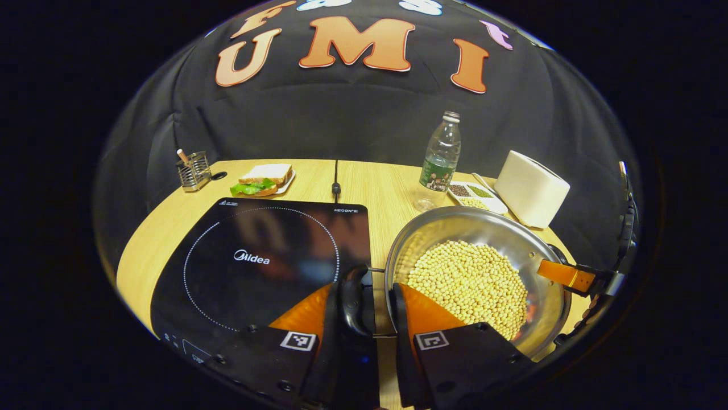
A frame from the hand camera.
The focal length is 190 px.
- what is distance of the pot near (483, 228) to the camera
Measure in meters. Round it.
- I'd say 0.23 meters.
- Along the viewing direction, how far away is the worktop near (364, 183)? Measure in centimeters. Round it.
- The worktop near (364, 183) sits about 46 centimeters away.
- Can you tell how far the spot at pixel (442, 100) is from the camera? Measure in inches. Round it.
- The camera is 19 inches from the spot at pixel (442, 100).
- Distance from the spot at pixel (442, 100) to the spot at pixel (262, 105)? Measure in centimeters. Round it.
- My estimate is 63 centimeters.
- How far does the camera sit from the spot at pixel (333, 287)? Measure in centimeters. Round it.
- Close to 13 centimeters.
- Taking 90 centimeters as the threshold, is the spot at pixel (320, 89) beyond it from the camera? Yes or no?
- No
